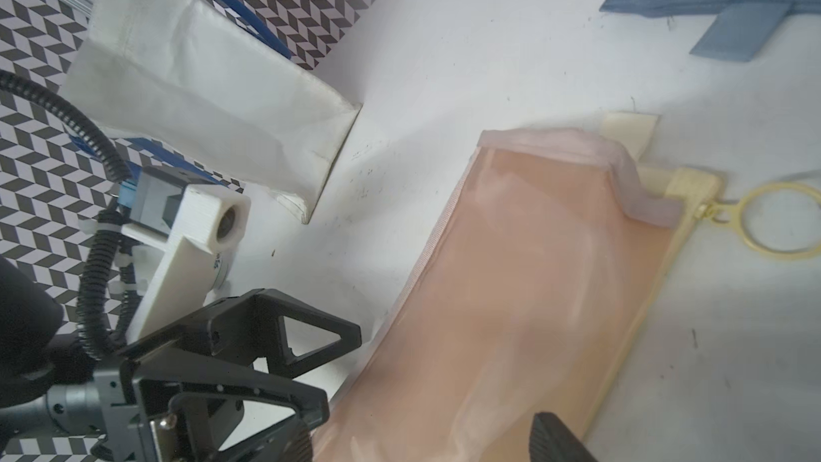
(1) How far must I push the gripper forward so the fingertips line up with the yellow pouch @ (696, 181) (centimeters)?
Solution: 5.9 cm.
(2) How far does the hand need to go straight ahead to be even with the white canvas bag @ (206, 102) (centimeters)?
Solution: 29.8 cm.
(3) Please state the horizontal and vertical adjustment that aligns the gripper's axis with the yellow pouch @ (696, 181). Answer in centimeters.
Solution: Right 10.8 cm; up 5.3 cm.
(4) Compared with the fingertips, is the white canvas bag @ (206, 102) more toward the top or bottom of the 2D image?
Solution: Top.
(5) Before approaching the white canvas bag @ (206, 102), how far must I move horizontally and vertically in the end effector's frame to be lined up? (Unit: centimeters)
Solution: Left 19.9 cm; up 5.7 cm.
